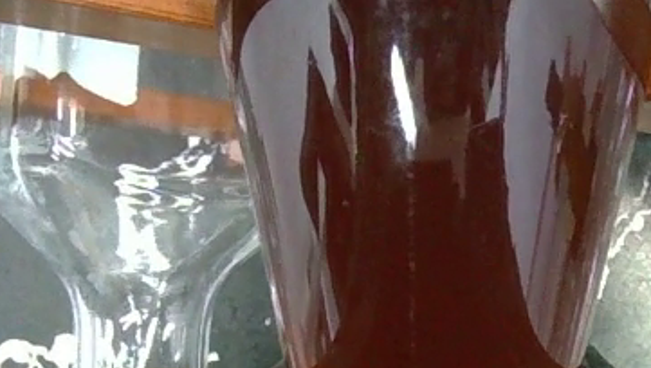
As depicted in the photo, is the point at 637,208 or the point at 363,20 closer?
the point at 363,20

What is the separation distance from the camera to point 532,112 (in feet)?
0.28

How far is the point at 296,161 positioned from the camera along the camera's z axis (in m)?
0.09

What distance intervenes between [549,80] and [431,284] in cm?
2.7

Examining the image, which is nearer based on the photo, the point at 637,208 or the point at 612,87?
the point at 612,87

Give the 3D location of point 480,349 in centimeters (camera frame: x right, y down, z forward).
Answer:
(1.9, 2.0, 9.2)

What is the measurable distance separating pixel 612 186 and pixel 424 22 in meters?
0.03

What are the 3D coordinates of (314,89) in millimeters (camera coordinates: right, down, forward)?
(-1, -10, 89)

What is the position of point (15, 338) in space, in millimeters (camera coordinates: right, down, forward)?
(-103, 53, 287)

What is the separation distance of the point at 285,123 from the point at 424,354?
0.103 feet

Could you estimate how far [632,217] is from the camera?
0.22 meters

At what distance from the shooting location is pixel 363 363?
0.310 feet

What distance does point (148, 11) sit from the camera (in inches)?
4.87

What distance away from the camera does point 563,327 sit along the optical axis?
0.10 metres

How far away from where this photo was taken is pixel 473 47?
0.08m

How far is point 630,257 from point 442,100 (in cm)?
16.1

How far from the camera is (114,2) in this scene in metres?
0.12

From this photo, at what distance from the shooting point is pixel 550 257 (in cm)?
9.1
